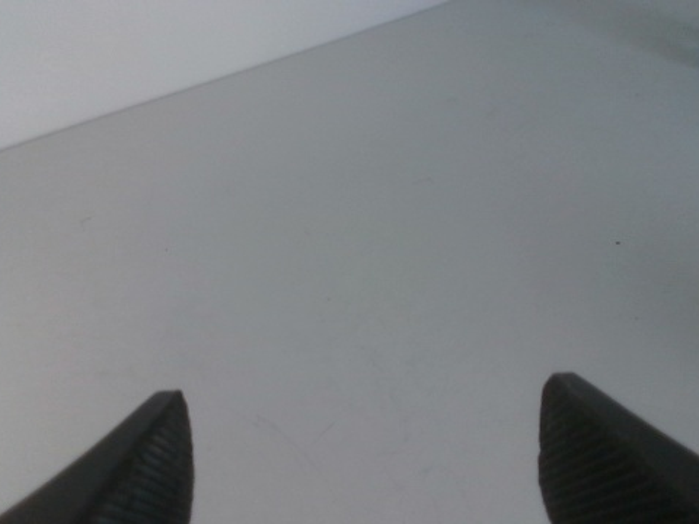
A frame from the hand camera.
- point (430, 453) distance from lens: 15.4 in
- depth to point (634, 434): 3.6 in
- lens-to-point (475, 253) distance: 19.5 in
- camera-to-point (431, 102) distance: 24.3 in
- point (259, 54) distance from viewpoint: 25.0 in
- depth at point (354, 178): 21.8 in
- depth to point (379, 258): 19.5 in
